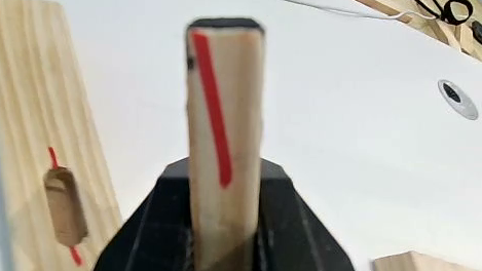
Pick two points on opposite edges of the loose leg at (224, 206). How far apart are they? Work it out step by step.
Actual size ≈ 1.3 cm
Edges: (191, 206), (257, 206)
Size in the image = 257 - 191 = 66 px
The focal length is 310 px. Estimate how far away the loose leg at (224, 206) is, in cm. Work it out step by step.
Distance from the camera = focal length * actual size / size in the image = 310 * 1.3 / 66 = 6.1 cm
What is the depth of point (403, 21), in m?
0.450
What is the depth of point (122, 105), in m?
0.183
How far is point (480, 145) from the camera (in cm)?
32.9
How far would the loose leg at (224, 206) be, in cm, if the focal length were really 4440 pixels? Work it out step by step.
Distance from the camera = focal length * actual size / size in the image = 4440 * 1.3 / 66 = 87.5 cm
